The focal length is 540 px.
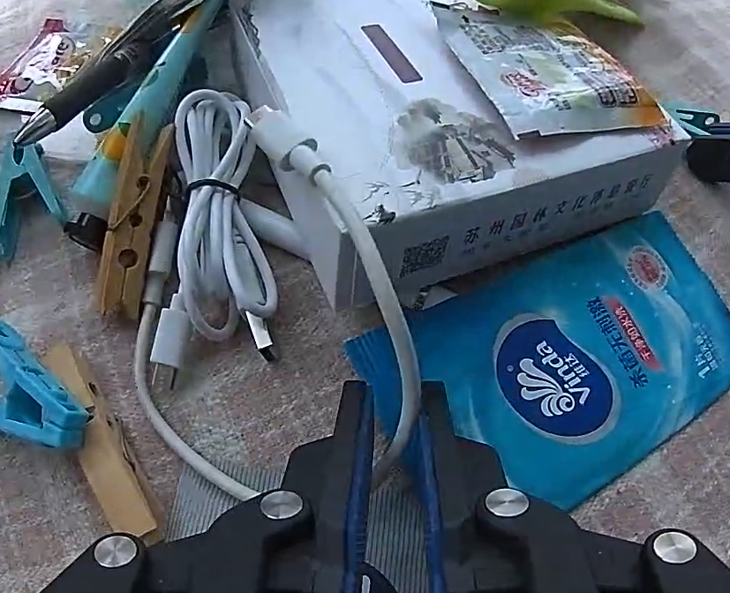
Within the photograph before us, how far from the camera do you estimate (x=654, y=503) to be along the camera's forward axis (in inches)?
4.99

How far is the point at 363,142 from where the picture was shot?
127mm

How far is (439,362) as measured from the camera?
139 millimetres

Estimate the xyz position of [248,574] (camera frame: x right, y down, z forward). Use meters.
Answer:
(-0.016, 0.037, 0.065)

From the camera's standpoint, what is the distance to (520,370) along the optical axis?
5.49 inches

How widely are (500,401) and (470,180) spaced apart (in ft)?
0.186

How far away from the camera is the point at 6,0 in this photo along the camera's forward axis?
244mm

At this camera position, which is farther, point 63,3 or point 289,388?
point 63,3

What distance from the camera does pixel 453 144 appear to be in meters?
0.129

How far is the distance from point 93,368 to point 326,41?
0.386 feet

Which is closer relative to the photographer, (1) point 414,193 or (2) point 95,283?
(1) point 414,193

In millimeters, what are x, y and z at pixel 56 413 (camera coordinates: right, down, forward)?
(-73, 29, 112)

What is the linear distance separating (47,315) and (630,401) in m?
0.175

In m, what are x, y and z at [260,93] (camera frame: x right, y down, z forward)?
(-0.031, -0.058, 0.148)

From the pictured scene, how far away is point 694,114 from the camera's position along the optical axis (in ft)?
0.611

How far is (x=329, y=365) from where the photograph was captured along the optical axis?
0.146m

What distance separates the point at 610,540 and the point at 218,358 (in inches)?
4.27

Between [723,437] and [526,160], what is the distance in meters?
0.104

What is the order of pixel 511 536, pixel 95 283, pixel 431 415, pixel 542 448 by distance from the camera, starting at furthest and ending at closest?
pixel 95 283 → pixel 542 448 → pixel 431 415 → pixel 511 536

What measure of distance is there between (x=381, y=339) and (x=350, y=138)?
53mm

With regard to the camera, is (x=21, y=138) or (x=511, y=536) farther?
(x=21, y=138)

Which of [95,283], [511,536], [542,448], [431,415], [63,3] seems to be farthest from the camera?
[63,3]

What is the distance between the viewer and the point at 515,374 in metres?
0.139
